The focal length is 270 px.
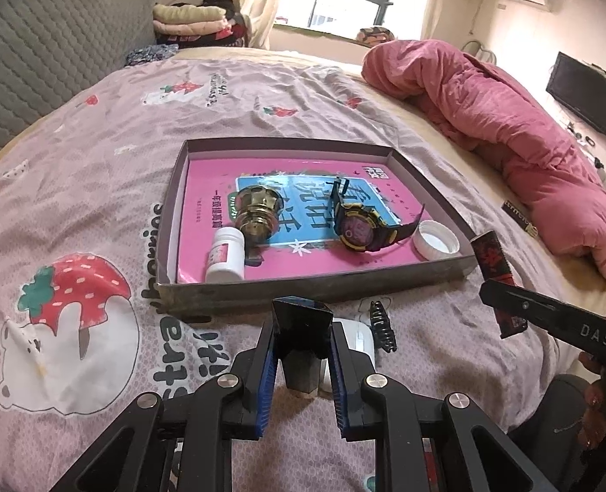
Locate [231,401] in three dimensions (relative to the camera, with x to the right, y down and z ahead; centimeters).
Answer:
(-2.2, 4.7, 7.1)

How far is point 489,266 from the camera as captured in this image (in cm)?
16.4

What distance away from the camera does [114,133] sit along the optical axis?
0.336 metres

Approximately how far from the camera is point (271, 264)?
0.218 meters

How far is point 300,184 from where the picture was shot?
0.308 metres

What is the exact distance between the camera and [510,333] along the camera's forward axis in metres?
0.142

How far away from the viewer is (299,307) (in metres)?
0.110

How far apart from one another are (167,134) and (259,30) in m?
2.331

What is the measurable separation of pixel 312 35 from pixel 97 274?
3.066 metres

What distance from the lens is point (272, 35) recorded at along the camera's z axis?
2.136 meters

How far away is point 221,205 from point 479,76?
89.1 centimetres

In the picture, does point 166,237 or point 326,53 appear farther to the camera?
point 326,53

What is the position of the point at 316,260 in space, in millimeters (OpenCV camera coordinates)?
(12, 12, 229)

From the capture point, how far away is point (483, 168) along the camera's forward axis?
2.005 ft

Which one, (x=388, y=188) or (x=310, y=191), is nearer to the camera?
(x=310, y=191)

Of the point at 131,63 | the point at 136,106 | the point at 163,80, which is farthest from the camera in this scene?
the point at 131,63

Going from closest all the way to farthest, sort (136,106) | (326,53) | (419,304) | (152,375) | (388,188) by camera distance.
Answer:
1. (152,375)
2. (419,304)
3. (388,188)
4. (136,106)
5. (326,53)

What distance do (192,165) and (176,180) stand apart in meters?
0.064

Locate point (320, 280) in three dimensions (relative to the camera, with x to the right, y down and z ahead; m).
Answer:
(0.012, 0.024, 0.182)

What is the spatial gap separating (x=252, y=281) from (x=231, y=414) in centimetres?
10.5

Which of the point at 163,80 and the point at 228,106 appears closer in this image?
the point at 228,106

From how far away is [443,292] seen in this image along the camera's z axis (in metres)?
0.239

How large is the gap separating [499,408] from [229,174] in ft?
1.231
